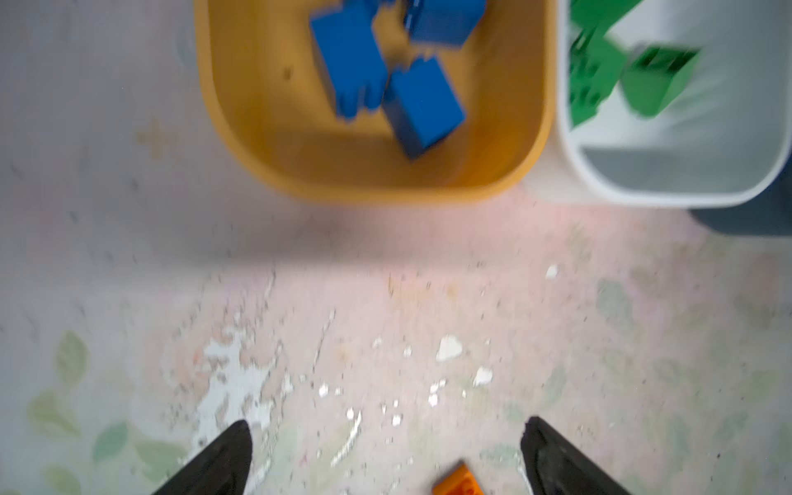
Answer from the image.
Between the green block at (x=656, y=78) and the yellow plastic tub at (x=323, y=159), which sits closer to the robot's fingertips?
the yellow plastic tub
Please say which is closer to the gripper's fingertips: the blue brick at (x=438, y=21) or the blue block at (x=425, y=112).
the blue block
